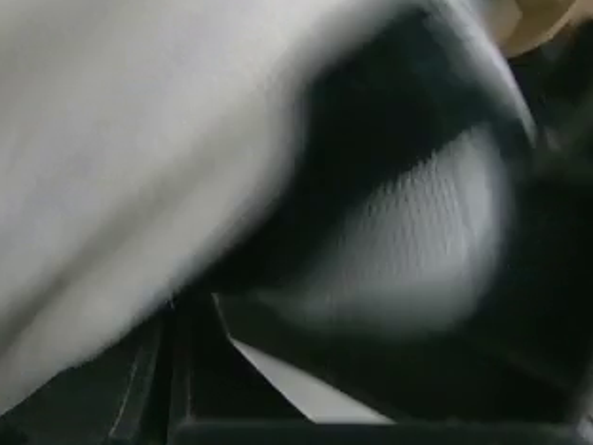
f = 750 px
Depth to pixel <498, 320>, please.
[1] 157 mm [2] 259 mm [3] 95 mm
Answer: [1]
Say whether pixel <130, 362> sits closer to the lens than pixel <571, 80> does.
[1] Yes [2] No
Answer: [1]
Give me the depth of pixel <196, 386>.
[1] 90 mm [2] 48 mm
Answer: [1]
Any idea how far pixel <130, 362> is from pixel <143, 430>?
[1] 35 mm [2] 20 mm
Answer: [2]
